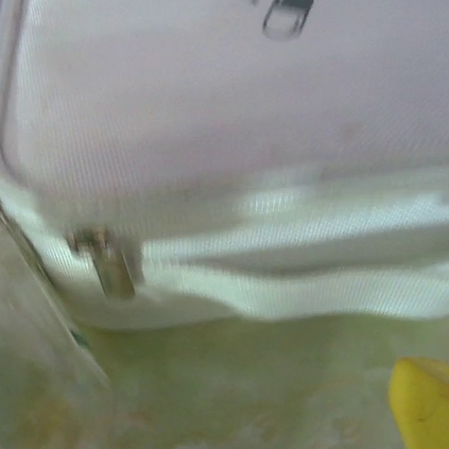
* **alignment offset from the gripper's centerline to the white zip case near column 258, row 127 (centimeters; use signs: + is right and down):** (2.4, -4.5)
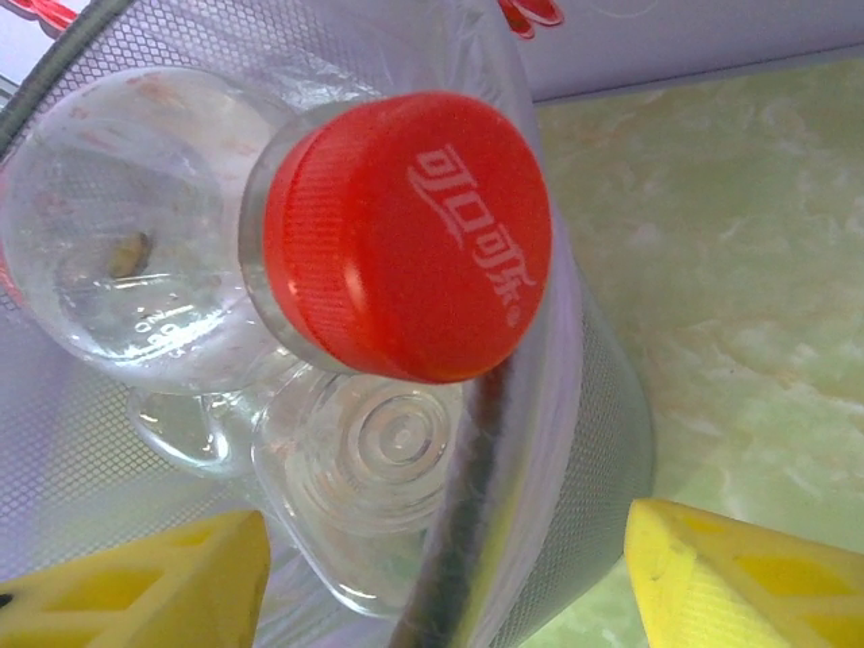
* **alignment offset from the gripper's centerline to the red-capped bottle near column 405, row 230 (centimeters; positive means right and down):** (-0.5, -6.0)
